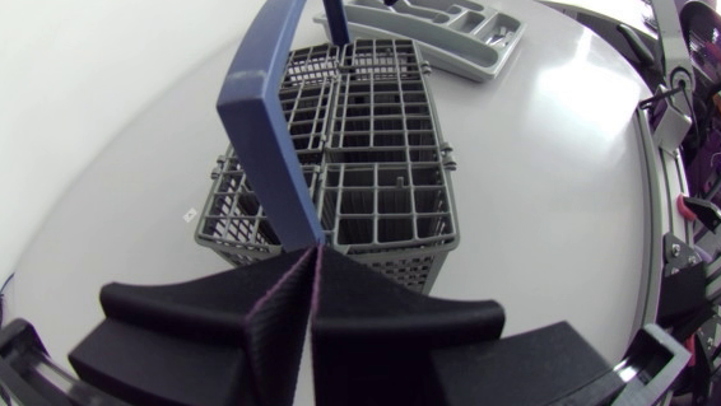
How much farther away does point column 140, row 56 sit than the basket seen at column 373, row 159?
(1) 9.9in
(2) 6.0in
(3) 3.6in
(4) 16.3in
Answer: 1
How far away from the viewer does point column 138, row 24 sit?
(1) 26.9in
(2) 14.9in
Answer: 2
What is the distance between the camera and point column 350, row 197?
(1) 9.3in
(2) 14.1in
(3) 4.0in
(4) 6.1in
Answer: 4
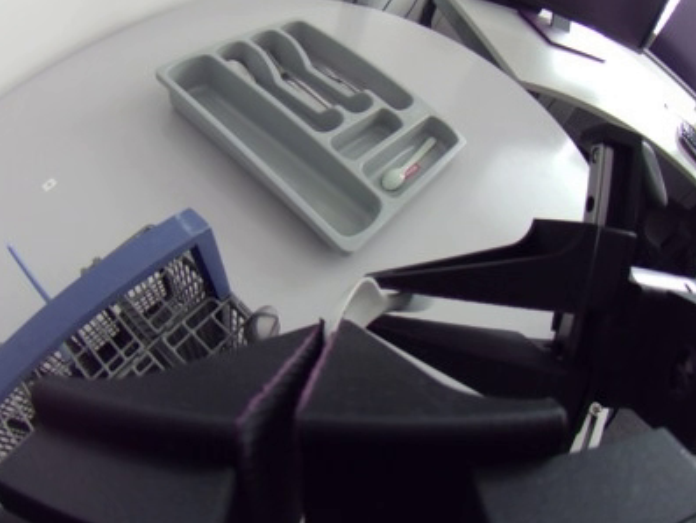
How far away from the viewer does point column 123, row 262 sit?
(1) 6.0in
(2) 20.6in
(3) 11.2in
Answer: 1
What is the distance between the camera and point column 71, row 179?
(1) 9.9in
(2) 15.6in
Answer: 2
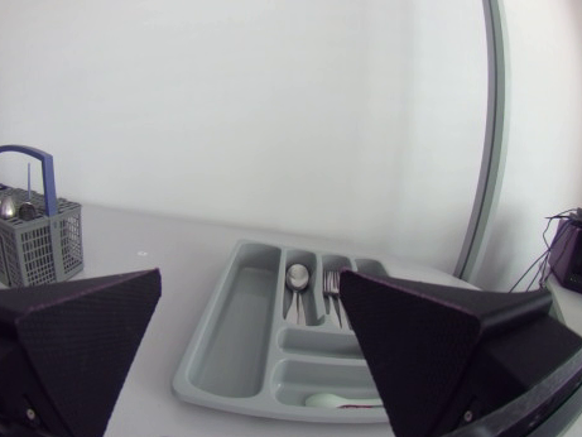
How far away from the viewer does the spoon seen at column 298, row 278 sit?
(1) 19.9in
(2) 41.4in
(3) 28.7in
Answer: 1
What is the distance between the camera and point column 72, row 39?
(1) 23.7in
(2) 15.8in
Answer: 1
